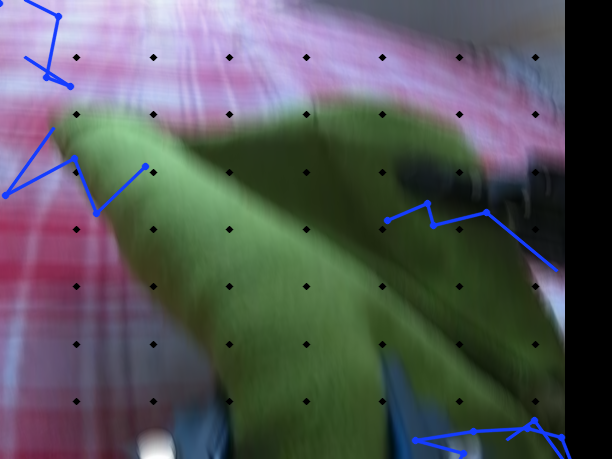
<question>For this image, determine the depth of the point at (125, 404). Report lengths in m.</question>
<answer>0.168 metres.</answer>
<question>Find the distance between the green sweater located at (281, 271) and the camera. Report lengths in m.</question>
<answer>0.113 metres.</answer>
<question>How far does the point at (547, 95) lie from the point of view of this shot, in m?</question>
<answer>1.130 metres.</answer>
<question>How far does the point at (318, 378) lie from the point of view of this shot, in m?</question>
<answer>0.092 metres.</answer>
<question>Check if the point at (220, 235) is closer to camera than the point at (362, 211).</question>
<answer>Yes.</answer>
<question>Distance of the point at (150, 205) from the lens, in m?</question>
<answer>0.134 metres.</answer>
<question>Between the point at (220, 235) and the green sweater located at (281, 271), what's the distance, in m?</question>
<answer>0.021 metres.</answer>
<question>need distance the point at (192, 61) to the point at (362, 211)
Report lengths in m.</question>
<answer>0.441 metres.</answer>
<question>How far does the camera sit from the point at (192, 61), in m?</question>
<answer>0.563 metres.</answer>
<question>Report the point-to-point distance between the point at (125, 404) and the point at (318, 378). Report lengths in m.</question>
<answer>0.115 metres.</answer>
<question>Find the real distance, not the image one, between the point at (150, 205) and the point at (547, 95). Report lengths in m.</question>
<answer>1.374 metres.</answer>
